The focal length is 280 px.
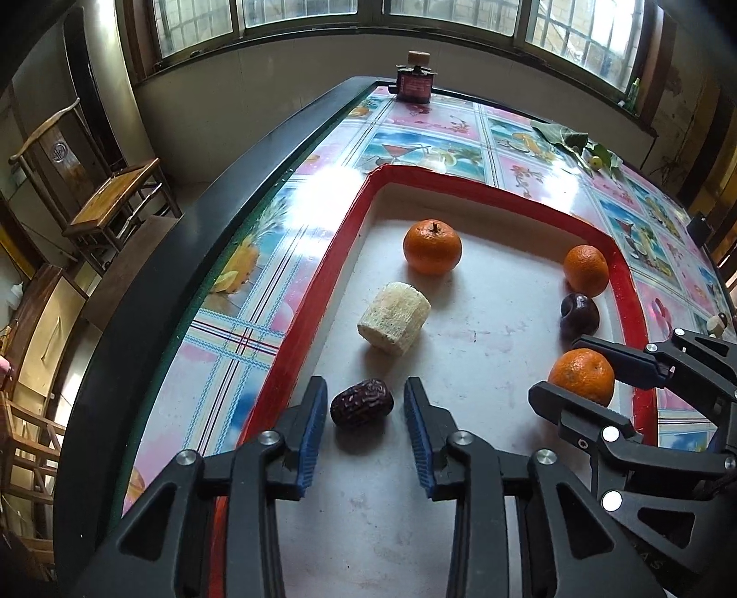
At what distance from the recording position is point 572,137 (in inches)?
12.30

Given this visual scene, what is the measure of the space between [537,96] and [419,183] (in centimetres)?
118.3

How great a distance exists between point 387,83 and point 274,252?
473mm

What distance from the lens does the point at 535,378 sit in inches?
5.26

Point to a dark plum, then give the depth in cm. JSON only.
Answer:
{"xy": [579, 317], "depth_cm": 13.0}

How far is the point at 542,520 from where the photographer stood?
0.144 feet

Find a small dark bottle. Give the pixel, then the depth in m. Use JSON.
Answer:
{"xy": [414, 83], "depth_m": 0.331}

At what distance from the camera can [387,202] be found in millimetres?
197

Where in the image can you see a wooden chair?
(110,193)

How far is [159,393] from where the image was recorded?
0.421 feet

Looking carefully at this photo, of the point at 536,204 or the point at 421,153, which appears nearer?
the point at 536,204

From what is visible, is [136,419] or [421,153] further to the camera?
[421,153]

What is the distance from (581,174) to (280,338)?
1.422 feet

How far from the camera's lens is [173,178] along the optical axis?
1409 mm

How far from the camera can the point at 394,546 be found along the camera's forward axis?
9.3 cm

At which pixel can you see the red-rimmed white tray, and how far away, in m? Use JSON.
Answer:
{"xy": [322, 285], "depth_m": 0.137}

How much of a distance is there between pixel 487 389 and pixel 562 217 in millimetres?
146

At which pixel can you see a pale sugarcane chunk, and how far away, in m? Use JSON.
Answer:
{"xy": [394, 318], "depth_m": 0.125}

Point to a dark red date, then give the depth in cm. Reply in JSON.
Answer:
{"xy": [362, 404], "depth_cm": 11.3}

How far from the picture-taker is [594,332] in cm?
13.4

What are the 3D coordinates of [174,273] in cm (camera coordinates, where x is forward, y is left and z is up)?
(16.5, 13.3, 2.6)

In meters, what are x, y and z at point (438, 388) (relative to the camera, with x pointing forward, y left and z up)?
(0.132, -0.036, -0.038)

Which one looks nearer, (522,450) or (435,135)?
(522,450)
